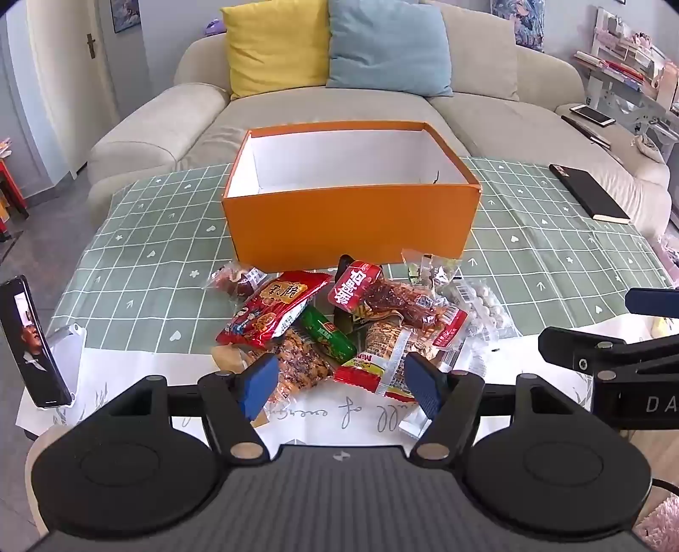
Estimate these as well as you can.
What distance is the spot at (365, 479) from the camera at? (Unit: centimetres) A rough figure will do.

5 cm from the camera.

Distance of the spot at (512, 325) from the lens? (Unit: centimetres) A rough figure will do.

Depth: 34 cm.

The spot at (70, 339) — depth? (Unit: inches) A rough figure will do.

It's about 12 in away.

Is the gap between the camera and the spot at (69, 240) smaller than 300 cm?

Yes.

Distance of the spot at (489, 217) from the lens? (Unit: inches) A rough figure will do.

I'd say 19 in.

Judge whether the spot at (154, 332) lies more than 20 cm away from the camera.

Yes.

